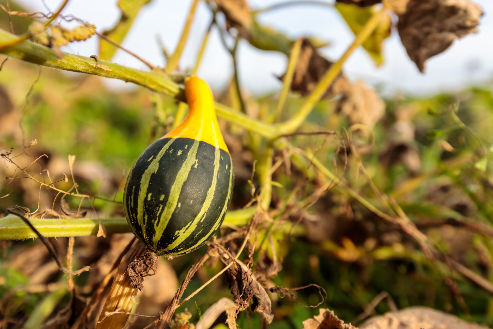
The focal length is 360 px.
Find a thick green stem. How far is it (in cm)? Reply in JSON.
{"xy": [288, 76], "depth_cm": 29.4}
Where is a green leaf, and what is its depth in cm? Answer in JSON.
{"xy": [360, 21], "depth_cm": 32.7}
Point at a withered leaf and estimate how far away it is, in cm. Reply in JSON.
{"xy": [314, 72], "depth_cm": 32.0}
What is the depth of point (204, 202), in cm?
15.5
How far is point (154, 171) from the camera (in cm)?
15.4
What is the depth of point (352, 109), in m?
0.31
